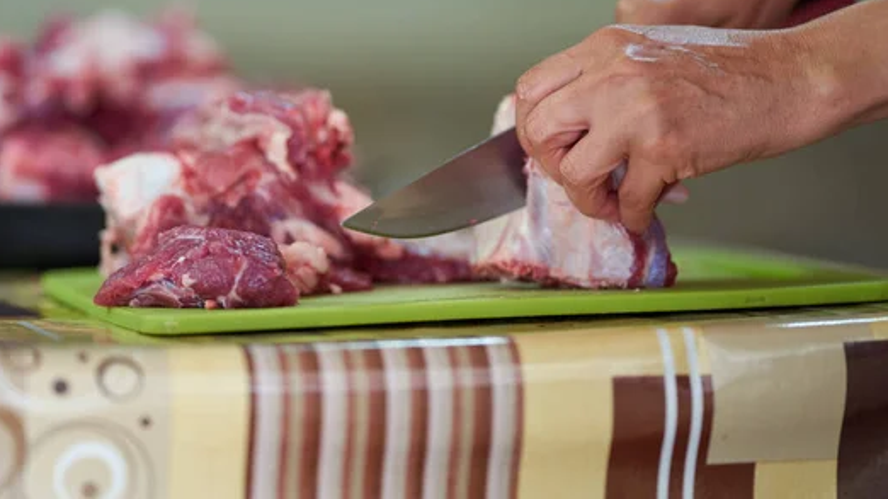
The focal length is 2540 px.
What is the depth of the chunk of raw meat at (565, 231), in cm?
123.0
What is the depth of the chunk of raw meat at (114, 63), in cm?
180.2
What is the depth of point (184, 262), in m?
1.156
